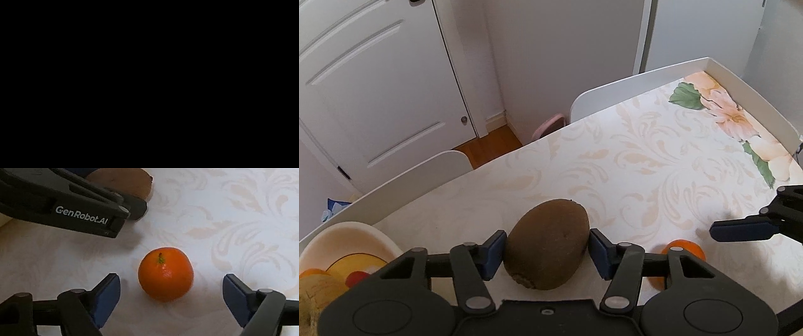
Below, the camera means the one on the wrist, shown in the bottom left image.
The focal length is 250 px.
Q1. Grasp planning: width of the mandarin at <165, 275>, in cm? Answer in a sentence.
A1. The true width of the mandarin at <165, 275> is 3.6 cm.

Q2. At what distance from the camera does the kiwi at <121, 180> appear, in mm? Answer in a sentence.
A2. In this image, the depth of the kiwi at <121, 180> is roughly 209 mm.

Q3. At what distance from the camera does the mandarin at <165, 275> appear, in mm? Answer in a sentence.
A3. The estimated depth of the mandarin at <165, 275> from the camera is 155 mm.

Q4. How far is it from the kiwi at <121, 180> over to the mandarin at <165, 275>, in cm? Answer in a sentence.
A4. A string stretched from the kiwi at <121, 180> to the mandarin at <165, 275> would measure 9.4 cm.

